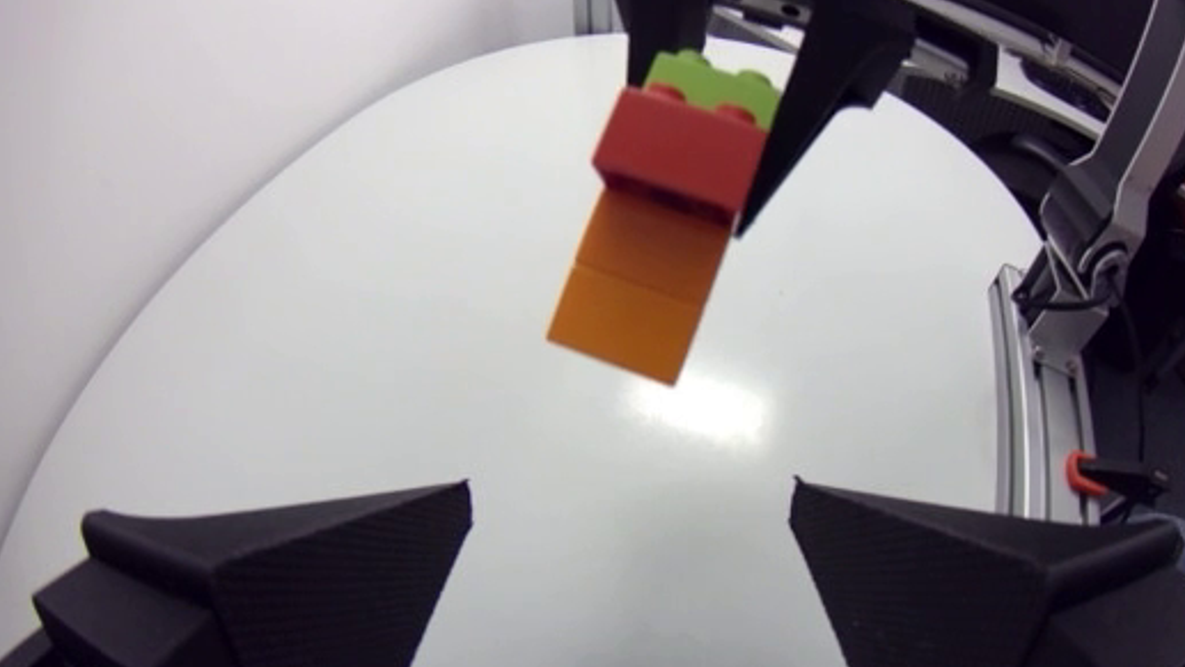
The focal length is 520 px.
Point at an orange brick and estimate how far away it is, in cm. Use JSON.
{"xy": [629, 326], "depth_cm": 11.5}
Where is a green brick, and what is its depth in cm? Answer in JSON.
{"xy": [713, 88], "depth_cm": 11.0}
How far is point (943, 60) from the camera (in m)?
0.127
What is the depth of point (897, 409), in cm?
34.2
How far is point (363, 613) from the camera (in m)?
0.065
